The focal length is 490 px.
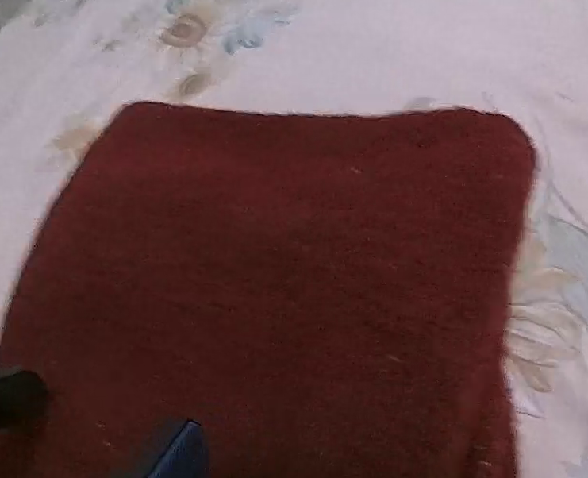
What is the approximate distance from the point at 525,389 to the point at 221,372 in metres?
0.13

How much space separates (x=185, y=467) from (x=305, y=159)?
0.14 m

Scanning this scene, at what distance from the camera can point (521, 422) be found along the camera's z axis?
183 millimetres

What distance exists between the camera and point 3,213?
1.306ft

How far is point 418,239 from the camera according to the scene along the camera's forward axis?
0.537 feet

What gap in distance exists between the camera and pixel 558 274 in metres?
0.21

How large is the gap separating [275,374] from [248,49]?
32.4 centimetres

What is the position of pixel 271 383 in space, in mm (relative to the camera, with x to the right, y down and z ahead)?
(-8, 46, 153)

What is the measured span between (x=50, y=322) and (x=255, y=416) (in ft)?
0.37

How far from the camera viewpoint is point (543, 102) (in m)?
0.27

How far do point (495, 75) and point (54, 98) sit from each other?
17.73 inches

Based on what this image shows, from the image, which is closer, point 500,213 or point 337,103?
point 500,213

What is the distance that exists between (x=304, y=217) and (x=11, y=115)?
503 millimetres

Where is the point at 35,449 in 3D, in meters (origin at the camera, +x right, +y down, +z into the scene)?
(-0.112, 0.080, 0.169)

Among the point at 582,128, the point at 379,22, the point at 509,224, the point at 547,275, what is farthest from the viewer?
the point at 379,22

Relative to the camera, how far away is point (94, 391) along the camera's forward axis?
0.17 m

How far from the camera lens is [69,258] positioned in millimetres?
216

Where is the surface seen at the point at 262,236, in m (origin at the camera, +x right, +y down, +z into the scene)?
(-0.012, -0.001, 0.188)

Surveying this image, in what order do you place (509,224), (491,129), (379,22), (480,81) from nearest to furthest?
(509,224) → (491,129) → (480,81) → (379,22)

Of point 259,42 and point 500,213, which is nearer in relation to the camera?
point 500,213

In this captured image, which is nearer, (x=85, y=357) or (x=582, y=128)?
(x=85, y=357)

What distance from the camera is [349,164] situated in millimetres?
200

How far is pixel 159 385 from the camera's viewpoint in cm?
16.7
